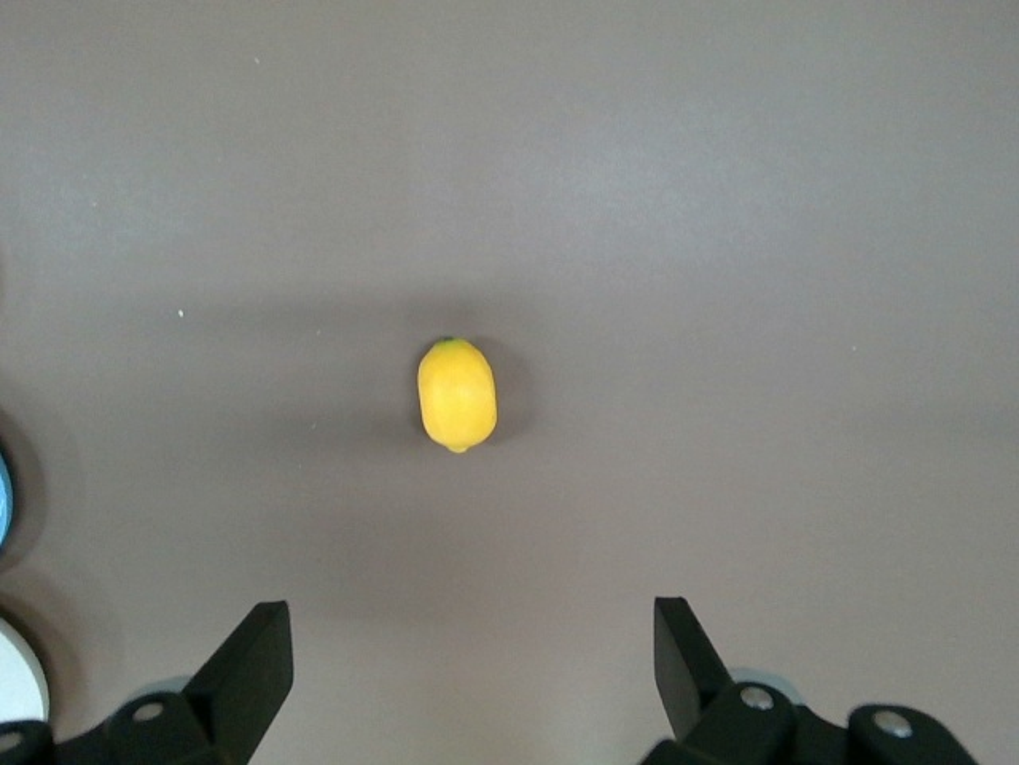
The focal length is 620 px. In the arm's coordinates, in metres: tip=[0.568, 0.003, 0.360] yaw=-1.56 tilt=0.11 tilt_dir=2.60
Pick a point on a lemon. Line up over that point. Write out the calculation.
Lemon: at (454, 373)
Spot straight below the gripper: (521, 365)
Error right in the picture ≈ -0.049 m
Error up in the picture ≈ 0.004 m
Picture right, in the arm's axes = (cos(yaw), sin(yaw)) = (cos(-1.56), sin(-1.56)) = (0.011, -1.000)
Picture up, in the arm's axes = (-sin(yaw), cos(yaw)) = (1.000, 0.011)
Move = error right × picture right + error up × picture up = -0.049 × (0.011, -1.000) + 0.004 × (1.000, 0.011) = (0.003, 0.049) m
New position = tip + move = (0.568, 0.003) + (0.003, 0.049) = (0.571, 0.052) m
Length of the move = √(0.003² + 0.049²) = 0.049 m
Lined up before moving (within 0.02 m)? 0.049 ≥ 0.02, so no
